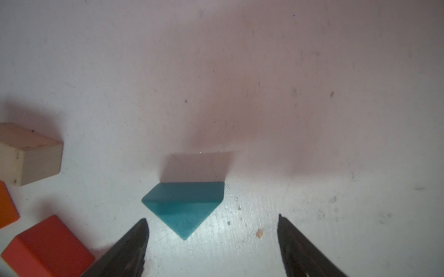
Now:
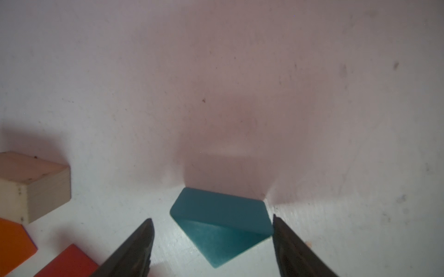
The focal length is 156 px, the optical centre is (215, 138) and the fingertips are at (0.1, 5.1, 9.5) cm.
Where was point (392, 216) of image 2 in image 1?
[325, 213]
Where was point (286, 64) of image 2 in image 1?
[252, 81]
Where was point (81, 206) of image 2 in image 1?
[68, 180]
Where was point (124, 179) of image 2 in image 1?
[110, 160]
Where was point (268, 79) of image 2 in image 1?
[238, 91]
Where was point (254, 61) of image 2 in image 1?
[228, 75]
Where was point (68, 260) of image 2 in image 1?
[47, 230]
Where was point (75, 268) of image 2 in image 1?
[53, 235]
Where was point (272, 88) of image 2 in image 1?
[240, 98]
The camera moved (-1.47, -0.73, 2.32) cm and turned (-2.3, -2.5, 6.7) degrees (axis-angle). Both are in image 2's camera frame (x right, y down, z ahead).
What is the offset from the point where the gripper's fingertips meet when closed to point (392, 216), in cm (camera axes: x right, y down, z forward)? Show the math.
In image 1: (325, 213)
Lens distortion: small
Without the rotation = (325, 213) rotated by (2.3, 2.5, -6.7) degrees = (341, 194)
Shift in x = 341 - 392 = -51 px
Pixels from centre = 341 - 215 = 126 px
Depth = (focal length * move right - pixels from centre * move ahead) / shift = (156 * (-1.47) - 126 * 2.32) / (-51) = (-229.32 - 292.32) / (-51) = -521.64 / (-51) = 10.2 cm
Right of the camera ≈ 11.6 cm
Down from the camera ≈ 4.8 cm
Offset = (right, down, depth) - fingertips = (11.6, 4.8, 10.2) - (0.1, 5.1, 9.5) = (11.5, -0.3, 0.7) cm
Would closing now pinch that exact spot? no
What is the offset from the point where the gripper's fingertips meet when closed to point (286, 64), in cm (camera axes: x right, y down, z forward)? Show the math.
In image 1: (252, 81)
Lens distortion: small
Without the rotation = (252, 81) rotated by (2.3, 2.5, -6.7) degrees = (252, 69)
Shift in x = 252 - 286 = -34 px
Pixels from centre = 252 - 215 = 37 px
Depth = (focal length * move right - pixels from centre * move ahead) / shift = (156 * (-1.47) - 37 * 2.32) / (-34) = (-229.32 - 85.84) / (-34) = -315.16 / (-34) = 9.3 cm
Right of the camera ≈ 4.2 cm
Down from the camera ≈ -4.1 cm
Offset = (right, down, depth) - fingertips = (4.2, -4.1, 9.3) - (0.1, 5.1, 9.5) = (4.1, -9.2, -0.2) cm
Would closing now pinch that exact spot? no
